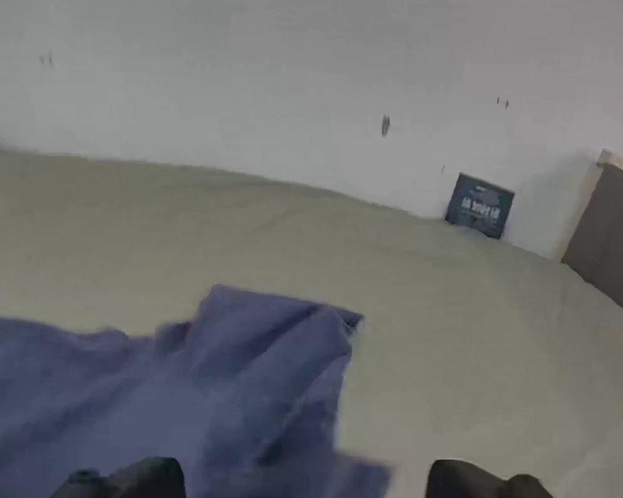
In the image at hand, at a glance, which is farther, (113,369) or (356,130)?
(356,130)

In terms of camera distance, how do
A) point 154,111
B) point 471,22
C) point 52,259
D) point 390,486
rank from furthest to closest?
point 154,111
point 471,22
point 52,259
point 390,486

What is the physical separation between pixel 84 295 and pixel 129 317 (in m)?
0.071

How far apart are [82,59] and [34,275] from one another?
2.458ft

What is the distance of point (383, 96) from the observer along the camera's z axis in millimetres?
807

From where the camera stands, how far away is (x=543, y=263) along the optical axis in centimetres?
75.5

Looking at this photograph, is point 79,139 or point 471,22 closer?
point 471,22

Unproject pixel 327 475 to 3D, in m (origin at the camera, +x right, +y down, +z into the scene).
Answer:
(0.012, 0.158, 0.217)

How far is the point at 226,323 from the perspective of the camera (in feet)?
1.074

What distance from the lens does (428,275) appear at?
0.558m

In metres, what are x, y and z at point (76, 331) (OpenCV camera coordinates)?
(-0.235, 0.074, 0.301)

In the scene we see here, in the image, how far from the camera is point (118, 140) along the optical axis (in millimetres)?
865

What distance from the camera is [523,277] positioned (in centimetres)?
64.5

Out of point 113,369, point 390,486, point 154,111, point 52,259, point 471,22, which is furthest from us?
point 154,111

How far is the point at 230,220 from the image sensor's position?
595mm

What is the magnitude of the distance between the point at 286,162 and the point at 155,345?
66.2cm

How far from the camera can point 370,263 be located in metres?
0.555

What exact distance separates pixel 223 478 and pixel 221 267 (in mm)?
290

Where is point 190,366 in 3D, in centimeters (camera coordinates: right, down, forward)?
(-10.5, 9.8, 28.4)

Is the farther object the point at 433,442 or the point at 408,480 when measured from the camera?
the point at 433,442

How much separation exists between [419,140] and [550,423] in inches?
27.89

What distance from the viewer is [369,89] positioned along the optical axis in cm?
80.4

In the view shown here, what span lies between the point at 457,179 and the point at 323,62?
441 mm
